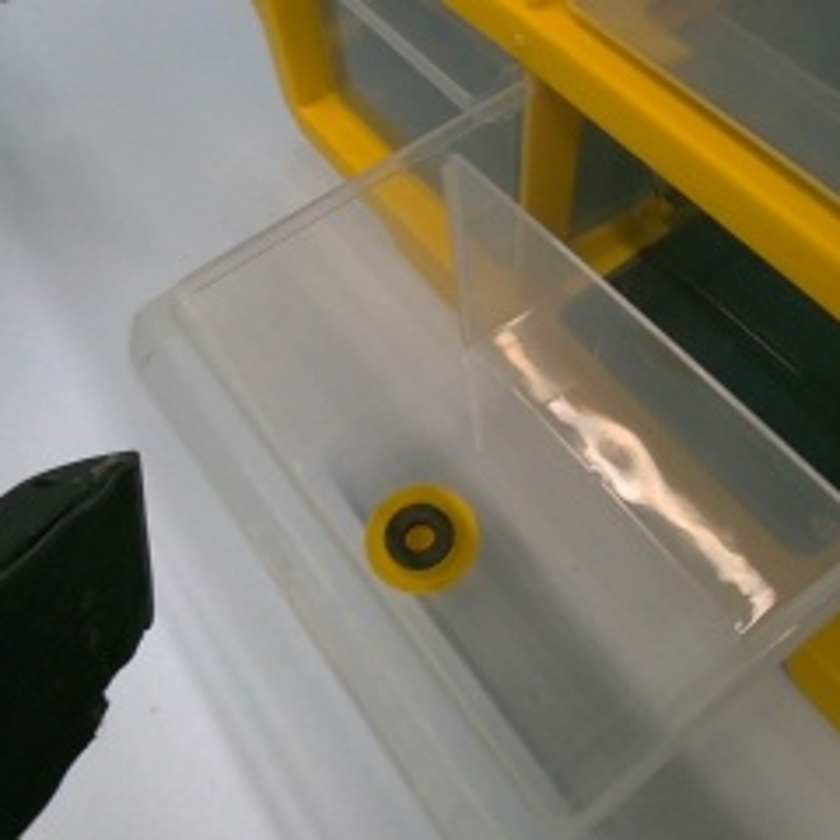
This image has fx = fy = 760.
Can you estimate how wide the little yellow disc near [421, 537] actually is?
Just about 2.7 centimeters.
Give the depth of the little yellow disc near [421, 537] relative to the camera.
Roughly 19.6 centimeters.
